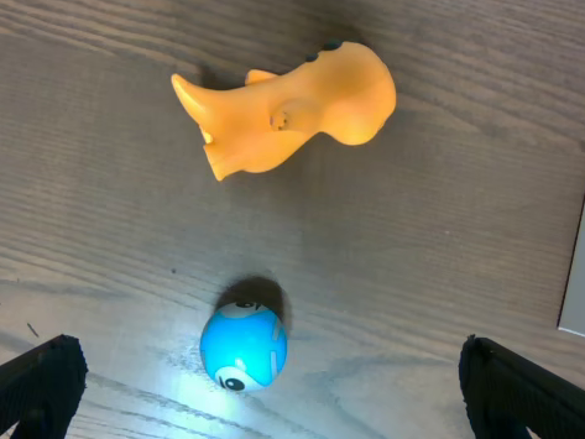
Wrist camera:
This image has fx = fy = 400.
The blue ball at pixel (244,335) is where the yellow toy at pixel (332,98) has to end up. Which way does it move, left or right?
left
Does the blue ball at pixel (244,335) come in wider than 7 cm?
no
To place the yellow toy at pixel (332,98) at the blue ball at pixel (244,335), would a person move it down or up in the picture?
down
